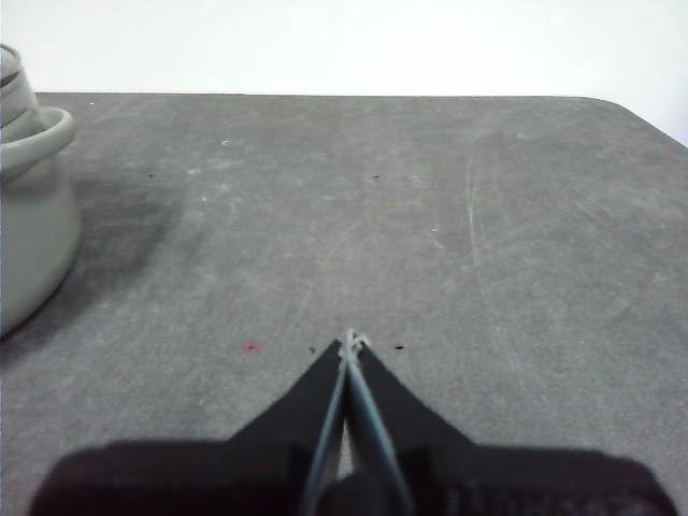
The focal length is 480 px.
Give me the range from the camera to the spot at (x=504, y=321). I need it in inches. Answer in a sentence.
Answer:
The estimated depth of the spot at (x=504, y=321) from the camera is 12.3 inches.
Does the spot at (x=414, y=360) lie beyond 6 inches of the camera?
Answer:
yes
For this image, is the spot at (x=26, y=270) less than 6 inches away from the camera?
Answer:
no
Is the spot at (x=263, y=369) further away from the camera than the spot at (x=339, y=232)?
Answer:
no
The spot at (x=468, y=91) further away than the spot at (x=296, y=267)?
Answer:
yes
